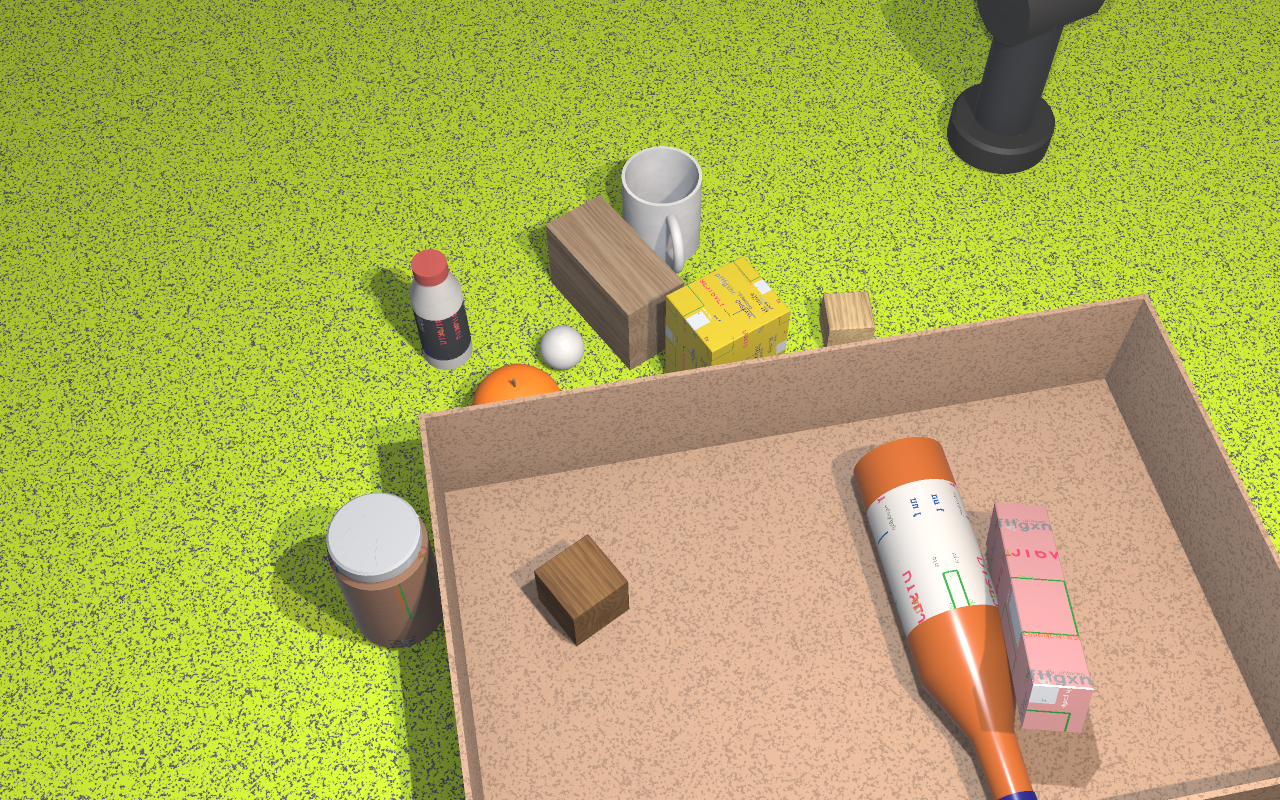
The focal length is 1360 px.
How far apart are the point at (639, 327) and the ball at (562, 347) in real space, point to point? Use metres. A rough figure will do. Just the number.

0.07

Which of these two is further from the camera: the ball at (562, 347), the jar at (385, 569)?

ball

What is the distance between the camera and the cube at (846, 318)? Use metres. A rough figure will do. Just the number.

1.21

How far from the camera would you say the point at (639, 327) is? Use metres. A rough figure will do. Just the number.

1.18

What's the depth of the box at (724, 319) in this frame? Use metres. A rough figure will do. Just the number.

1.11

